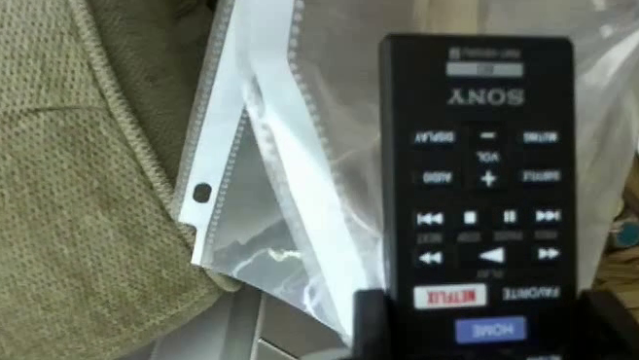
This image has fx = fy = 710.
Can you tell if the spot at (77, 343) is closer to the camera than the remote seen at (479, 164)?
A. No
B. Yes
A

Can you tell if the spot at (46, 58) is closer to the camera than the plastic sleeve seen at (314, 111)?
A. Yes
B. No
B

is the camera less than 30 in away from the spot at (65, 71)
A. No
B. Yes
B

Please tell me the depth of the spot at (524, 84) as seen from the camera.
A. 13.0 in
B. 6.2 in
B

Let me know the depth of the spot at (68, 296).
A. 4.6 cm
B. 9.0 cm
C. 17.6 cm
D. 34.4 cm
D

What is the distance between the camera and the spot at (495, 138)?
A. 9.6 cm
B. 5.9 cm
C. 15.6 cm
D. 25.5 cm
C

